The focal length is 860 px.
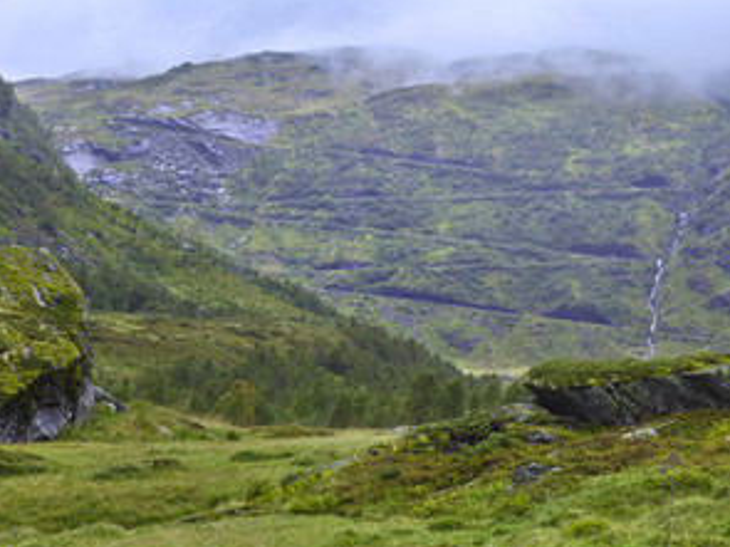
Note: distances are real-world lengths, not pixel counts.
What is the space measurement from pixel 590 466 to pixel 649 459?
78.1 inches

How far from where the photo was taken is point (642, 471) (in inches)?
1066

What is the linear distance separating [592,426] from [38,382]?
32.8 meters

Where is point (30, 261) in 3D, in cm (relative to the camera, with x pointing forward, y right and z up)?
(6168, -2361, 62)

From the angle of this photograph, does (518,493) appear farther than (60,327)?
No

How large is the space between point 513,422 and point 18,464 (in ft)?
76.6

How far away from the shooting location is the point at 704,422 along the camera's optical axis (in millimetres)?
33725

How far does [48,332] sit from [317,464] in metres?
22.9

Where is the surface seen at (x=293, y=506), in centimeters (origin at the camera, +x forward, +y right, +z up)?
(3226, -274, -898)

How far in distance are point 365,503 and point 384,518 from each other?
2883mm

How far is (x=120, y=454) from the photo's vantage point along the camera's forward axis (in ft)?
151

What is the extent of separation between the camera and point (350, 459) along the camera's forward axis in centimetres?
4160

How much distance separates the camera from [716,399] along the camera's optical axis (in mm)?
35491

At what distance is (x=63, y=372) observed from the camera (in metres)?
53.6

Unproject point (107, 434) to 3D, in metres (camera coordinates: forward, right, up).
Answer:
(55.87, -16.87, -10.71)

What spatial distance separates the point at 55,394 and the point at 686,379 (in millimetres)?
37205

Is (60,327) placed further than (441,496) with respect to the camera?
Yes

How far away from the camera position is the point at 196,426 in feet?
215

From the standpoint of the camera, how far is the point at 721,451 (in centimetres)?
2790

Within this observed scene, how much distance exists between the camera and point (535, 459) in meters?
31.8
